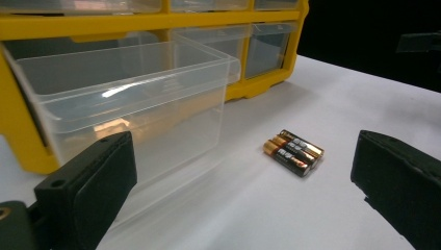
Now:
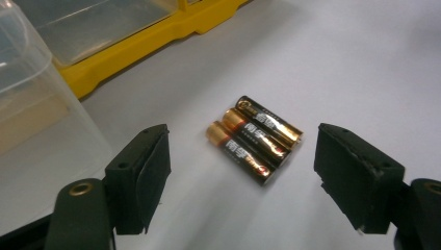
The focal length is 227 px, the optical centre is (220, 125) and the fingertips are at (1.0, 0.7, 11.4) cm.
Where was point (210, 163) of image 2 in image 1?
[266, 164]
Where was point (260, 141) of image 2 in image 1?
[298, 151]
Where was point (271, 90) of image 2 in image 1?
[299, 131]
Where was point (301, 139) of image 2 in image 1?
[322, 154]
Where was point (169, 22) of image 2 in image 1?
[232, 87]
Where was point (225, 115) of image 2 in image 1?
[274, 137]
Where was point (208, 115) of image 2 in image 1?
[261, 140]
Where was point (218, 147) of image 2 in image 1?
[271, 155]
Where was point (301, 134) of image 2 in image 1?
[322, 151]
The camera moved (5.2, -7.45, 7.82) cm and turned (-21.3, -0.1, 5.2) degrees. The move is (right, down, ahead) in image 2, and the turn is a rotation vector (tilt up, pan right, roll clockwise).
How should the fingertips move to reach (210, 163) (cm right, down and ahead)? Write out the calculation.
Same point in image 1: (266, 164)
Lens distortion: small
Corrected for the turn = (266, 164) rotated by (21.3, 0.1, -5.2) degrees = (266, 74)
Disparity in y = 74 − 163 = -89 px
Pixels from centre = 74 − 125 = -51 px
Depth = (focal length × move down − pixels from centre × move ahead) ÷ disparity = (227 × (-7.45) − (-51) × 7.82) ÷ (-89) = (-1691.15 − (-398.82)) ÷ (-89) = -1292.33 ÷ (-89) = 14.5 cm
Right of the camera = (x − centre x) × depth ÷ focal length = (210 − 220) × 14.5 ÷ 227 = -0.6 cm
Down from the camera = (y − centre y) × depth ÷ focal length = (163 − 125) × 14.5 ÷ 227 = 2.4 cm
Offset = (right, down, depth) − fingertips = (-0.6, 2.4, 14.5) − (1.0, 0.7, 11.4) = (-1.6, 1.7, 3.1) cm
Would the fingertips close on that exact spot? no
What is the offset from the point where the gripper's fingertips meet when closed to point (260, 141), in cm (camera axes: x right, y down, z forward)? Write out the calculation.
Same point in image 1: (298, 151)
Lens distortion: small
Corrected for the turn = (298, 151) rotated by (21.3, 0.1, -5.2) degrees = (299, 58)
Disparity in y = 58 − 141 = -83 px
Pixels from centre = 58 − 125 = -67 px
Depth = (focal length × move down − pixels from centre × move ahead) ÷ disparity = (227 × (-7.45) − (-67) × 7.82) ÷ (-83) = (-1691.15 − (-523.94)) ÷ (-83) = -1167.21 ÷ (-83) = 14.1 cm
Right of the camera = (x − centre x) × depth ÷ focal length = (260 − 220) × 14.1 ÷ 227 = 2.5 cm
Down from the camera = (y − centre y) × depth ÷ focal length = (141 − 125) × 14.1 ÷ 227 = 1.0 cm
Offset = (right, down, depth) − fingertips = (2.5, 1.0, 14.1) − (1.0, 0.7, 11.4) = (1.5, 0.3, 2.7) cm
Would the fingertips close on that exact spot? no
